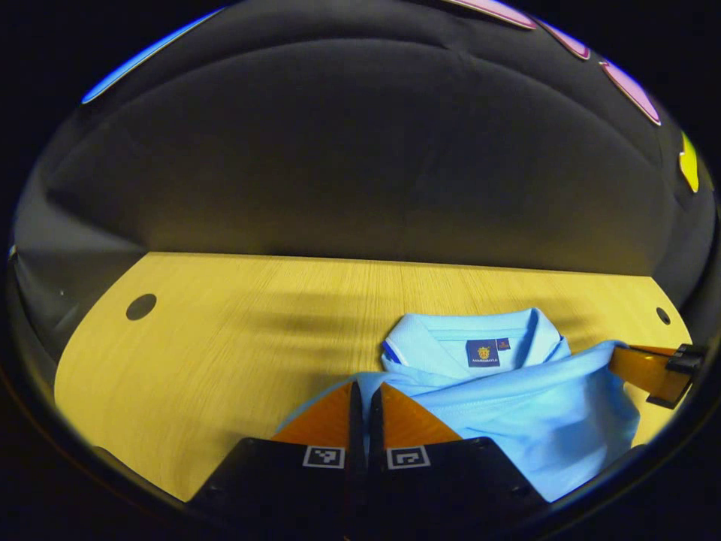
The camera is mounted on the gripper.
Query: How much farther off is the spot at pixel (351, 286) than the spot at pixel (511, 382)?
Result: 111mm
Query: Of the spot at pixel (397, 120) and the spot at pixel (254, 179), which has the smaller depth?
Result: the spot at pixel (397, 120)
Query: Find out if the spot at pixel (366, 267) is farther than 100mm from the camera
(Y/N)
Result: Y
Query: Camera-to-spot at pixel (521, 118) range?
Result: 115mm
